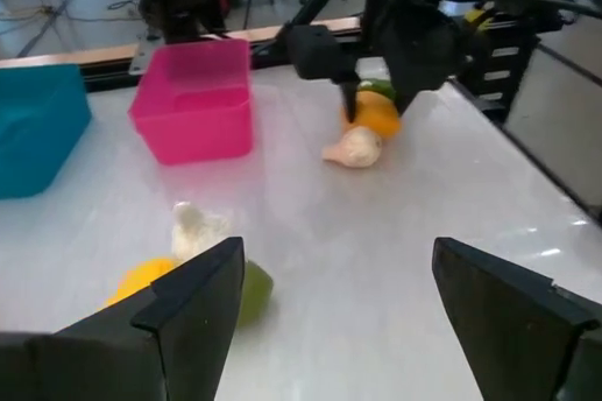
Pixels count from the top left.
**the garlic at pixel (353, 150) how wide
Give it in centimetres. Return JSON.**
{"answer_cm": 5}

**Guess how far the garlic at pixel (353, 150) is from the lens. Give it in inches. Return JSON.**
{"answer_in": 15}

